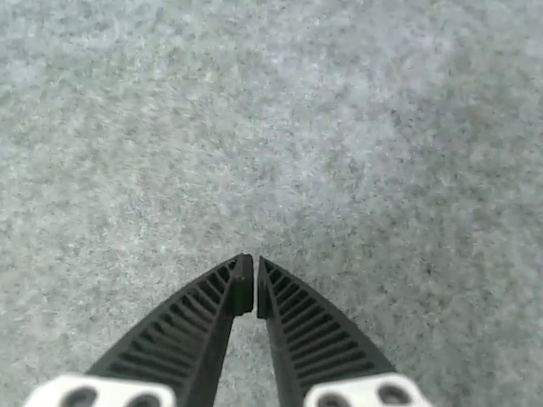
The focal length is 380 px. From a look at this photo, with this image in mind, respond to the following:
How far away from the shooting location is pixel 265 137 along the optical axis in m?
0.162

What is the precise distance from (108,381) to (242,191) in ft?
0.309

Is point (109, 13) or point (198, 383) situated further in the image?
point (109, 13)

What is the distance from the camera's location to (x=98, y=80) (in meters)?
0.167

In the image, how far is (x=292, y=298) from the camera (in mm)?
108

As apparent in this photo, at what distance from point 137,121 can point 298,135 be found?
0.226 feet

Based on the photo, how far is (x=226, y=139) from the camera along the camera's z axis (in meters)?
0.162

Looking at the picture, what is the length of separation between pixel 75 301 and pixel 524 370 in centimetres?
17.1

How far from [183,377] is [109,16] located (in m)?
0.163

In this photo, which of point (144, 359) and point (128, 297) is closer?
point (144, 359)

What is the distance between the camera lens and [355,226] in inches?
6.03

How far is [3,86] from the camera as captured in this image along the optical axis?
16.7 centimetres

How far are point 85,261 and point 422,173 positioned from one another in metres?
0.140

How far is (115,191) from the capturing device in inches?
6.19

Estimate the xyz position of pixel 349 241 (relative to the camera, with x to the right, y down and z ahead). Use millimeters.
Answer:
(28, 15, 152)

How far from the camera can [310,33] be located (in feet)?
0.561

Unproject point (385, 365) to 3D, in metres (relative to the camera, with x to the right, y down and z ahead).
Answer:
(0.023, 0.035, 0.083)

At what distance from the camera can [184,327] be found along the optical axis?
9.5 cm

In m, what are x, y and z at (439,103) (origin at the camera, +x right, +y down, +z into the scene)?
(0.068, -0.043, 0.164)

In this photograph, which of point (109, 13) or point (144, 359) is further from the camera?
point (109, 13)

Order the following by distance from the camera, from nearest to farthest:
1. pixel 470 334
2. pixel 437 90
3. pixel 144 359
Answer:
pixel 144 359
pixel 470 334
pixel 437 90

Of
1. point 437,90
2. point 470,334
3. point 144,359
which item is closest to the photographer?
point 144,359

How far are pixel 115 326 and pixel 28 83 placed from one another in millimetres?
112
